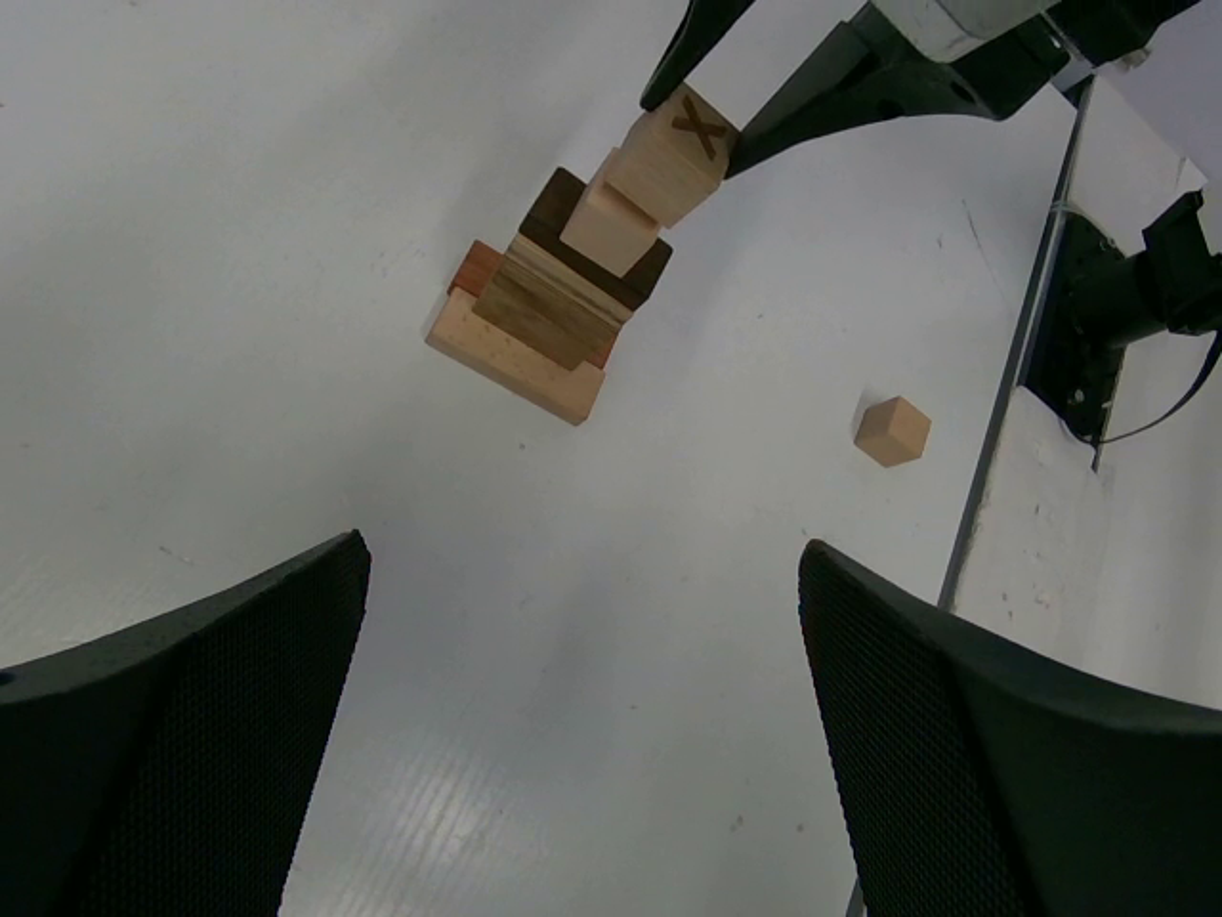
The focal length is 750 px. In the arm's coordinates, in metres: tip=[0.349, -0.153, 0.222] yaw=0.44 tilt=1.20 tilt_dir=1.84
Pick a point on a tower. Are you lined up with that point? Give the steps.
Tower: at (554, 316)
Where the gripper would land, going straight down: (411, 620)
Error right in the picture ≈ 0.045 m
Error up in the picture ≈ 0.137 m
Picture right, in the arm's axes = (cos(yaw), sin(yaw)) = (cos(0.44), sin(0.44)) = (0.905, 0.426)
Picture up, in the arm's axes = (-sin(yaw), cos(yaw)) = (-0.426, 0.905)
Move = error right × picture right + error up × picture up = 0.045 × (0.905, 0.426) + 0.137 × (-0.426, 0.905) = (-0.018, 0.143) m
New position = tip + move = (0.349, -0.153) + (-0.018, 0.143) = (0.331, -0.010) m
Distance to move = √((-0.018)² + 0.143²) = 0.144 m
Lined up (within 0.02 m)? 0.144 ≥ 0.02, so no
